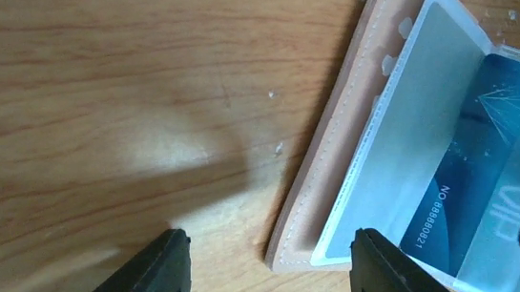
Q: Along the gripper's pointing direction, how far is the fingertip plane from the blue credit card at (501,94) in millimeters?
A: 63
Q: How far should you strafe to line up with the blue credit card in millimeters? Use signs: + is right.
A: +90
